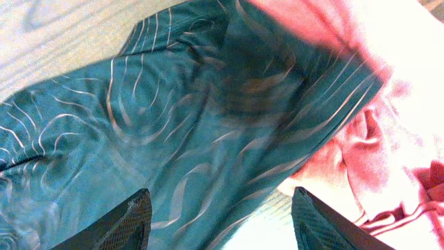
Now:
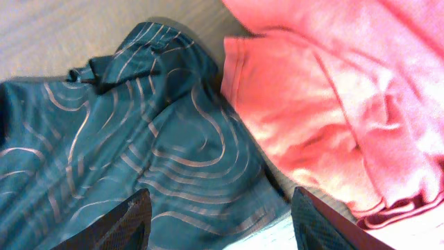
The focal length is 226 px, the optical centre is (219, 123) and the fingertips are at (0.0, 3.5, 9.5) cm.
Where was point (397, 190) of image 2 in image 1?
[377, 203]
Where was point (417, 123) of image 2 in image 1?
[394, 137]
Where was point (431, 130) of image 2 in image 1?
[408, 143]
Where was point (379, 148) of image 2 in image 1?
[360, 161]
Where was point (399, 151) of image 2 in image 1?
[378, 165]
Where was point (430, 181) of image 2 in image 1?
[408, 193]
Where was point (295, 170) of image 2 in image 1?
[283, 181]
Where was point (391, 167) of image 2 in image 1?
[371, 180]
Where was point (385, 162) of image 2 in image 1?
[365, 175]
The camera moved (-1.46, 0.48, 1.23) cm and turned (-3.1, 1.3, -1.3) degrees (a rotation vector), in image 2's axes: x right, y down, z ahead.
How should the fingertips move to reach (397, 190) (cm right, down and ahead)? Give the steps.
Match in image 1: (377, 203)
Lens distortion: small
Without the rotation = (377, 203) rotated by (3.1, -1.3, 1.3) degrees = (365, 192)
Parallax in x = 365 − 397 = -32 px
Pixels from centre = 365 − 219 = 146 px
Depth = (focal length × move right − pixels from centre × move ahead) / parallax = (226 × (-1.46) − 146 × 1.23) / (-32) = (-329.96 − 179.58) / (-32) = -509.54 / (-32) = 15.9 cm
Right of the camera ≈ 12.7 cm
Down from the camera ≈ 4.8 cm
Offset = (right, down, depth) − fingertips = (12.7, 4.8, 15.9) − (0.0, 3.5, 9.5) = (12.7, 1.3, 6.4) cm
Would closing now pinch that exact spot? no
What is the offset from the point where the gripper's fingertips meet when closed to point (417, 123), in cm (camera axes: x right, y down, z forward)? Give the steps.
Match in image 1: (394, 137)
Lens distortion: small
Without the rotation = (394, 137) rotated by (3.1, -1.3, 1.3) degrees = (385, 128)
Parallax in x = 385 − 417 = -32 px
Pixels from centre = 385 − 219 = 166 px
Depth = (focal length × move right − pixels from centre × move ahead) / parallax = (226 × (-1.46) − 166 × 1.23) / (-32) = (-329.96 − 204.18) / (-32) = -534.14 / (-32) = 16.7 cm
Right of the camera ≈ 14.8 cm
Down from the camera ≈ 0.0 cm
Offset = (right, down, depth) − fingertips = (14.8, 0.0, 16.7) − (0.0, 3.5, 9.5) = (14.8, -3.5, 7.2) cm
Would closing now pinch that exact spot? no
